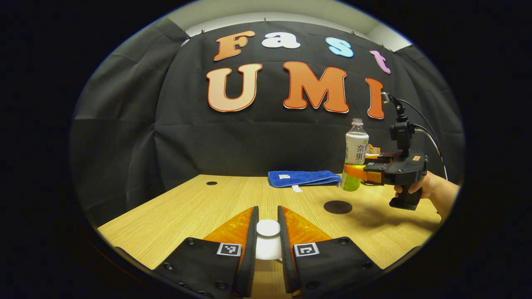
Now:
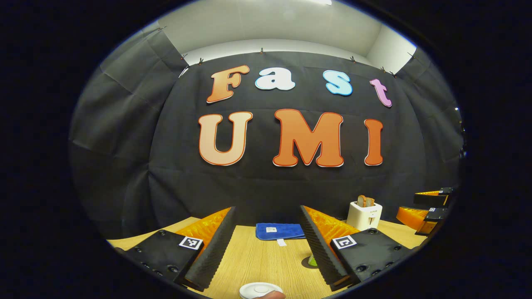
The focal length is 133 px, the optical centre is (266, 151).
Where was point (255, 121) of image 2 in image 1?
[264, 71]
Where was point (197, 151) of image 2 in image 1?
[205, 102]
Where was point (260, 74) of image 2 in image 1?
[265, 37]
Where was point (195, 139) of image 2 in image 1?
[203, 92]
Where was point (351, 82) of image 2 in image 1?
[352, 49]
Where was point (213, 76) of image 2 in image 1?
[218, 40]
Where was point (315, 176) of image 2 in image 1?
[323, 120]
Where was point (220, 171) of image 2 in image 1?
[231, 118]
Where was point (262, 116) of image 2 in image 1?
[271, 67]
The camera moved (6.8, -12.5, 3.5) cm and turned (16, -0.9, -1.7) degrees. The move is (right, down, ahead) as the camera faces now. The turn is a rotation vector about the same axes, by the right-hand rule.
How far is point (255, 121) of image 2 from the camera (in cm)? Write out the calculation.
Match in image 1: (264, 71)
Lens distortion: too large to triangulate
Depth: about 66.3 cm
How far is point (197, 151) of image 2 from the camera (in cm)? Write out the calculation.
Match in image 1: (205, 102)
Lens distortion: too large to triangulate
Depth: about 66.6 cm
